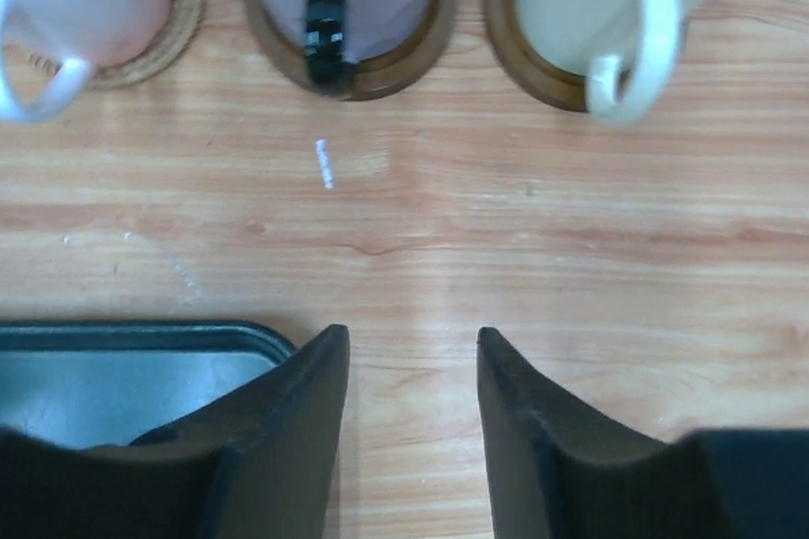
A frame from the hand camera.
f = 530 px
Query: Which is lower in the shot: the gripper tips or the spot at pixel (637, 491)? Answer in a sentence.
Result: In the shot, the spot at pixel (637, 491) appears lower than the gripper tips.
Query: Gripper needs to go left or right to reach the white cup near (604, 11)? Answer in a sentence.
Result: For alignment with the white cup near (604, 11), the direction of travel is right.
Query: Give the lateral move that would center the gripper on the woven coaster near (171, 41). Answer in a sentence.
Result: I need to move sideways to line up with the woven coaster near (171, 41), and the move is 12.6 cm to the left.
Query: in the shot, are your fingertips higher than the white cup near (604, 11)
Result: No.
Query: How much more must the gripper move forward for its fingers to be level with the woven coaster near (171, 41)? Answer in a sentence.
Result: Depth-wise, along the approach, the woven coaster near (171, 41) lies in front of the fingers by 17.9 cm.
